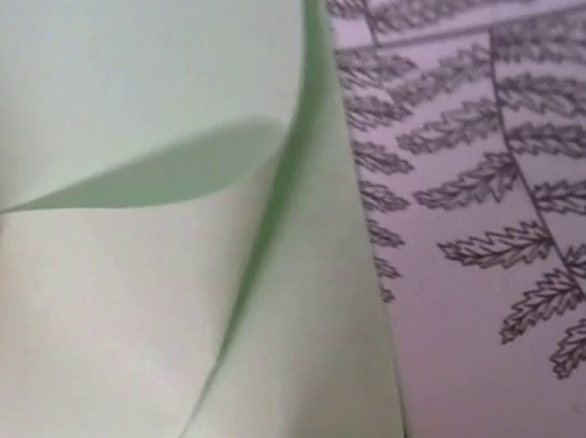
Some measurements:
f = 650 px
The z-distance from the camera to point column 270, row 212 is 83 mm.
The depth of point column 278, row 33 is 76 mm.
Along the camera's viewing axis, point column 561, row 362 is 66 mm out.
The picture puts point column 283, row 30 at a depth of 75 mm.
Relative to the camera, point column 338, row 242 sits at a depth of 78 mm.
The range from the camera to point column 408, row 55 is 67 mm.
The range from the camera to point column 280, row 66 is 77 mm.
